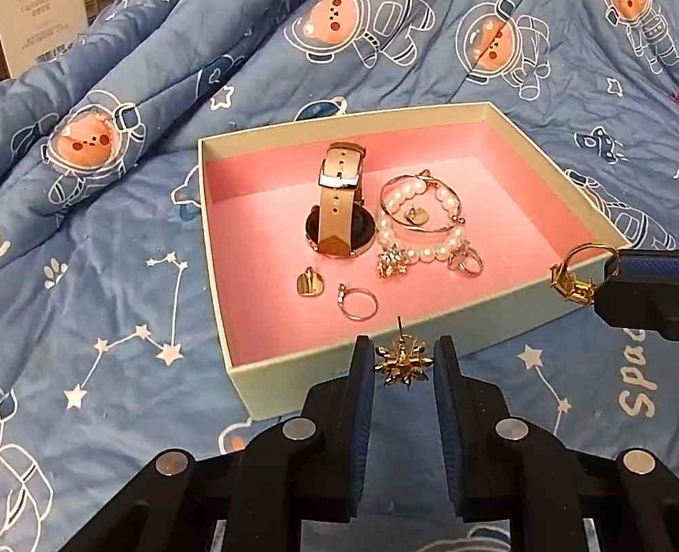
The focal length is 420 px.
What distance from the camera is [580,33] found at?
12.54 inches

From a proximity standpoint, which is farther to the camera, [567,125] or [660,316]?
[567,125]

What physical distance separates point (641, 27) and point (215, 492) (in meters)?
0.52

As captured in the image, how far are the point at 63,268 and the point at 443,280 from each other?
0.22 metres

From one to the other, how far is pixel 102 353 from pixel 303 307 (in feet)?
0.35

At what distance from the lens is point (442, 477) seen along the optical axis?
15.6 centimetres

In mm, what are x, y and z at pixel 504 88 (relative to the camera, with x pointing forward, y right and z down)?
(318, 140, -163)

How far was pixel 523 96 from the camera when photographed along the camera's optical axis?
0.33m

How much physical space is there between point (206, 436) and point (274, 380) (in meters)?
0.05

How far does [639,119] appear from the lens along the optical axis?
1.090 feet

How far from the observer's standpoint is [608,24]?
12.23 inches

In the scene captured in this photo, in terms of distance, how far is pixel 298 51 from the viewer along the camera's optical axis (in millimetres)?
274

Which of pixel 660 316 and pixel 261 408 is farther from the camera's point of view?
pixel 261 408

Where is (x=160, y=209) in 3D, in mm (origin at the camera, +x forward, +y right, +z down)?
(247, -114, -39)

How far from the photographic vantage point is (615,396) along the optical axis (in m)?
0.17

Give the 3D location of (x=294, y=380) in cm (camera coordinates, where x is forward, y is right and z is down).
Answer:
(15.2, -1.7, 3.9)

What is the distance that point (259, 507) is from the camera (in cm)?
6.3

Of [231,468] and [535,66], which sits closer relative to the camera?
[231,468]

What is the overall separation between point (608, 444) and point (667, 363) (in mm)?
70

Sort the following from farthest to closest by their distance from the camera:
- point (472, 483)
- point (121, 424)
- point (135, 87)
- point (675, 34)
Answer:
point (675, 34)
point (135, 87)
point (121, 424)
point (472, 483)

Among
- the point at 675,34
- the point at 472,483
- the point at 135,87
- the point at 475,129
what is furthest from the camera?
the point at 675,34

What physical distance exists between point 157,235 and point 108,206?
47mm

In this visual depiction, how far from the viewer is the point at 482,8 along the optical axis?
0.930 feet
